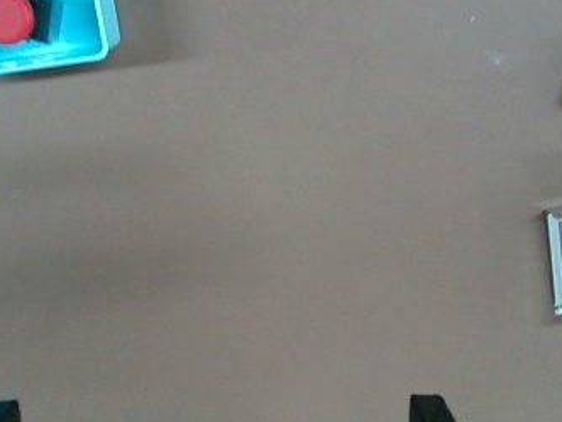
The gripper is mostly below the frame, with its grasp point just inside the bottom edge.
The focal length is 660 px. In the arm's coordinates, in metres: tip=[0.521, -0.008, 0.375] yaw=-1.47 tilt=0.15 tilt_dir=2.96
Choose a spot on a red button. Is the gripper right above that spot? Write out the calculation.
Red button: pixel (5, 14)
Where the gripper would land: (267, 132)
Gap right in the image ≈ -0.176 m
Gap up in the image ≈ 0.098 m
Image right, in the arm's axes = (cos(yaw), sin(yaw)) = (cos(-1.47), sin(-1.47)) = (0.101, -0.995)
Image up, in the arm's axes = (-sin(yaw), cos(yaw)) = (0.995, 0.101)
Move = gap right · image right + gap up · image up = -0.176 · (0.101, -0.995) + 0.098 · (0.995, 0.101) = (0.080, 0.185) m
Goal = tip + move = (0.521, -0.008) + (0.080, 0.185) = (0.601, 0.177) m
Distance to move = √(0.080² + 0.185²) = 0.202 m
Lined up (within 0.02 m)? 0.202 ≥ 0.02, so no
